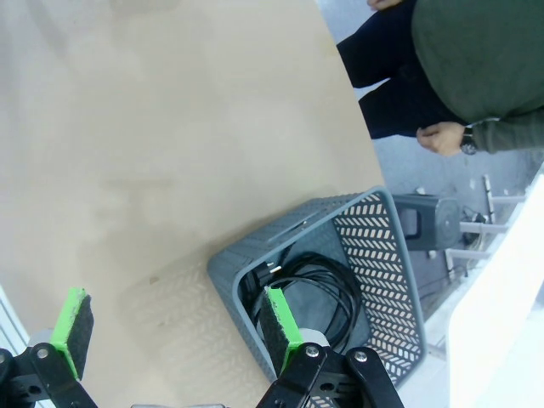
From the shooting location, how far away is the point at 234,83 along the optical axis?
38.6 cm

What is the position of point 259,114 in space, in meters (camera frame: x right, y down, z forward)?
(-0.010, -0.128, 0.385)

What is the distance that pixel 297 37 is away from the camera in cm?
38.9

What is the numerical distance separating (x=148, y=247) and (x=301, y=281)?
8.18 inches

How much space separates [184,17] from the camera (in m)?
0.390

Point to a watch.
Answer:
(470,146)

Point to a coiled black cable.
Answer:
[319, 289]

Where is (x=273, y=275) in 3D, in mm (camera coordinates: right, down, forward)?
(8, 81, 397)

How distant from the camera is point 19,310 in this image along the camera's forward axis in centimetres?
34.8

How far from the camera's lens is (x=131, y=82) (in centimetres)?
38.7

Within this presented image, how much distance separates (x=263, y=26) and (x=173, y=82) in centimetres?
15.1

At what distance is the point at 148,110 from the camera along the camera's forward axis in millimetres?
385

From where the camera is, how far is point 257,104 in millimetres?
385

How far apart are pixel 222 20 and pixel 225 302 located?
1.276 feet

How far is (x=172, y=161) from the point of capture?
383 millimetres

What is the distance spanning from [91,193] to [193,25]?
28.1cm
